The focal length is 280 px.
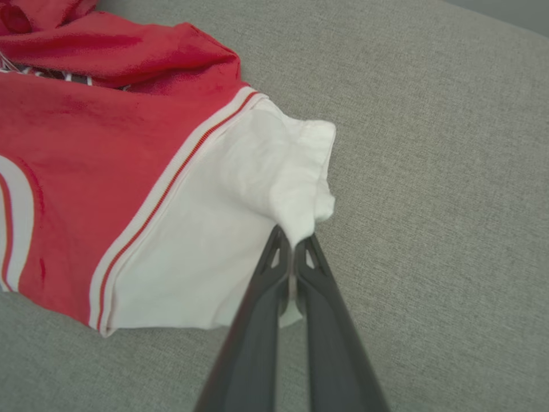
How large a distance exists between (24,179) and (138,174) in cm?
7.6

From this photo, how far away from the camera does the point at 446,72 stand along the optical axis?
213 mm

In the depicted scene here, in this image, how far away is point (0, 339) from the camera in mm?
170

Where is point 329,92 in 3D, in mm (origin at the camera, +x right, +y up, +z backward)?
(40, 83, -205)

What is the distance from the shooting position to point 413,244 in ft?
0.564

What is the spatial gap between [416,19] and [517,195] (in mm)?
170

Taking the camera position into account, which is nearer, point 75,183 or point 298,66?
point 75,183

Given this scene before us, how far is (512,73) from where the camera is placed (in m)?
0.215

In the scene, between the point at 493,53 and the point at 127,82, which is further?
the point at 493,53

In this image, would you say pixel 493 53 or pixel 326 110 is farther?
pixel 493 53

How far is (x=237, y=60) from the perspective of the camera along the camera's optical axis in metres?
0.201

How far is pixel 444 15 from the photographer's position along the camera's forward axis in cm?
24.1

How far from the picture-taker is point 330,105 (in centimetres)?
20.1

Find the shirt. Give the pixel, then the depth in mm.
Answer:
(103,131), 181 mm

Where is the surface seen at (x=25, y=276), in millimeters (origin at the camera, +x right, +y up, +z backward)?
(-147, -41, -165)

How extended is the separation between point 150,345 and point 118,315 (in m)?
0.026

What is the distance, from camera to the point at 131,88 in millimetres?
193

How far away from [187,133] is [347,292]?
5.31 inches
